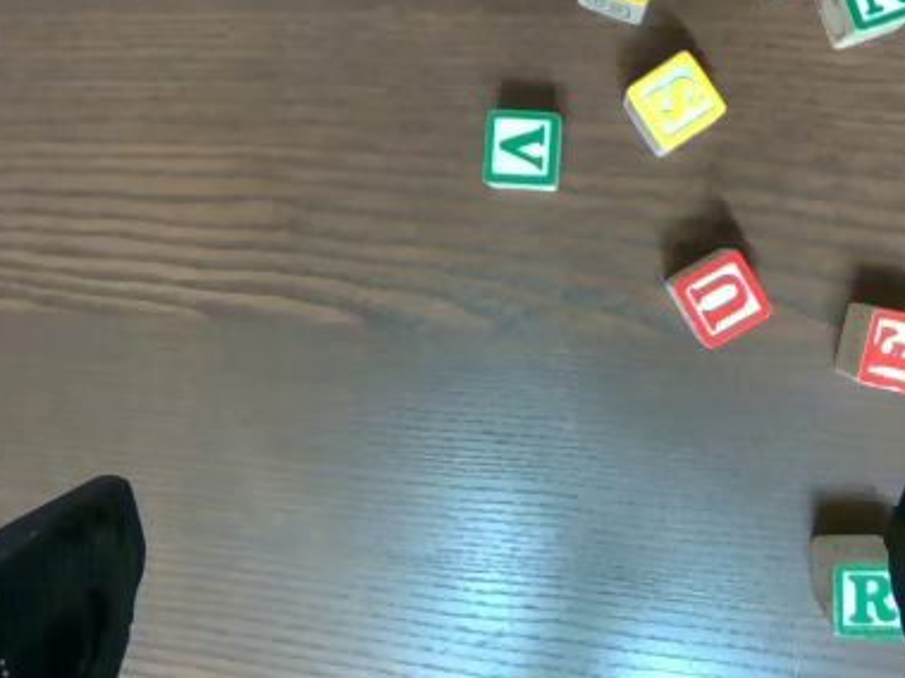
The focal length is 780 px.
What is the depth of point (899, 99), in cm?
33.3
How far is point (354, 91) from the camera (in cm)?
35.6
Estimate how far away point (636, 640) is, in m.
0.345
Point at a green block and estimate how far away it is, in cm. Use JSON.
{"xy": [526, 132], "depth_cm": 31.7}
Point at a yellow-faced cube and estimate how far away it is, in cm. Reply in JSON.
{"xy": [674, 103], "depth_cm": 31.2}
